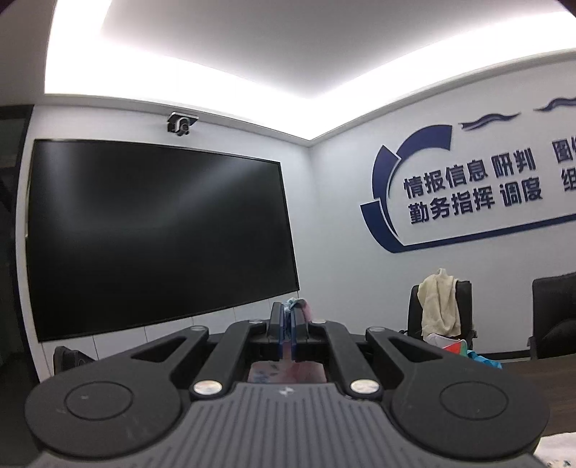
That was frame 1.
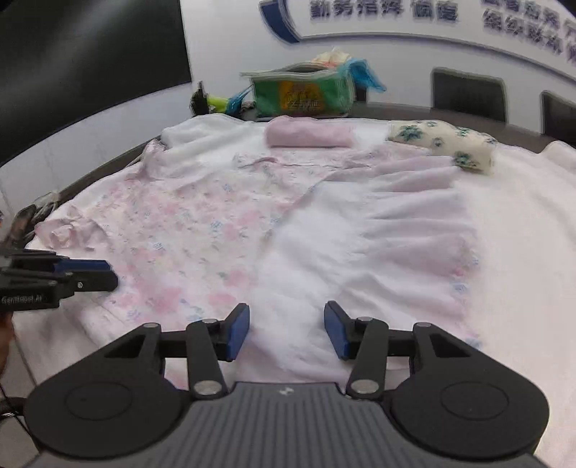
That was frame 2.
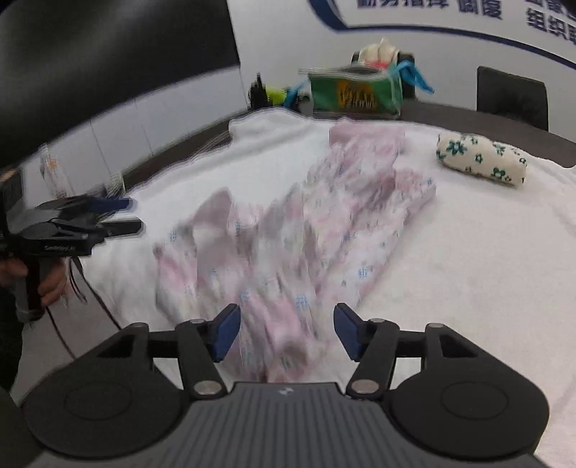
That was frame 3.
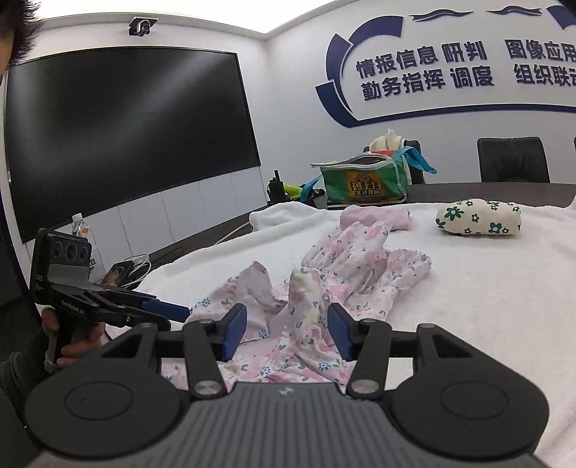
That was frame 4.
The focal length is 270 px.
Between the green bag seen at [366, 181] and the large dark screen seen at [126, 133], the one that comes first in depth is the green bag.
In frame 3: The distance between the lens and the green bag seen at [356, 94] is 0.67 meters.
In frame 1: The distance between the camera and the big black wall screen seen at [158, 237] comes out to 1.88 meters.
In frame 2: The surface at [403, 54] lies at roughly 1.79 meters from the camera.
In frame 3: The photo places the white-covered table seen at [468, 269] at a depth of 0.23 meters.
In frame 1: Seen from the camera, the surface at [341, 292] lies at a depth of 3.01 meters.
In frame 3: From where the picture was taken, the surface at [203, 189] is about 0.47 meters away.
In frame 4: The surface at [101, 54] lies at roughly 1.42 meters from the camera.
